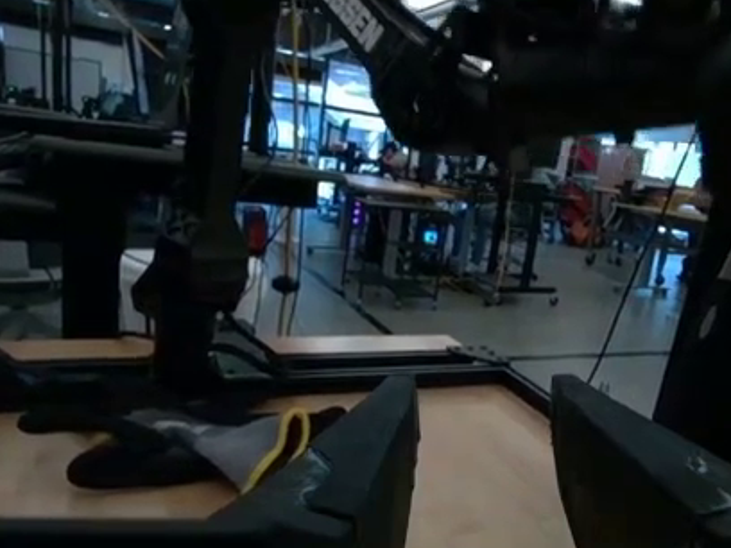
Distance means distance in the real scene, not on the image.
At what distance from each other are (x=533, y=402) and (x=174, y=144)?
2.208ft

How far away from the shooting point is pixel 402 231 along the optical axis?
170.87 inches

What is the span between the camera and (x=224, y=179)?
528 mm

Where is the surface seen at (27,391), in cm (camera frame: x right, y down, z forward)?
(-28.2, 9.9, 51.5)

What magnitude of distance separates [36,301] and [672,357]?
2.343 metres

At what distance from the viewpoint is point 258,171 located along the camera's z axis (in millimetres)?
931

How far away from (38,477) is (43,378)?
4.68 inches

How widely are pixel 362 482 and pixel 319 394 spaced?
55.8 centimetres

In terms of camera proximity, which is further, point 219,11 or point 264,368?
point 264,368

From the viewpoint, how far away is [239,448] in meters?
0.446

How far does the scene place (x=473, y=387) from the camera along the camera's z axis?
0.675 metres

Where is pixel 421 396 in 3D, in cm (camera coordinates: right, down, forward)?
(6.3, 13.5, 63.2)

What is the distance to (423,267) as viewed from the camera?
4441 millimetres

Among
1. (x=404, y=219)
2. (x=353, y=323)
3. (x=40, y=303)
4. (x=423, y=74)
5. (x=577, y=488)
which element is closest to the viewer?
(x=577, y=488)

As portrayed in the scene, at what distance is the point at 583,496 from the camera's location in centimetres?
8.4

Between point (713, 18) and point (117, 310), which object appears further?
point (117, 310)

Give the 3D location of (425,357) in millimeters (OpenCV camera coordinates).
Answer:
(76, 103, 716)

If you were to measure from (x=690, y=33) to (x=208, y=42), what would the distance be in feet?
1.214

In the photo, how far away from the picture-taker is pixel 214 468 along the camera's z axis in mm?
446

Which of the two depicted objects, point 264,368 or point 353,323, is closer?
point 264,368

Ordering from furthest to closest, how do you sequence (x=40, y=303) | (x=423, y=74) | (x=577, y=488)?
1. (x=40, y=303)
2. (x=423, y=74)
3. (x=577, y=488)

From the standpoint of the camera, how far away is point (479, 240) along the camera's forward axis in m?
4.527

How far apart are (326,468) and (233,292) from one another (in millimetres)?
506
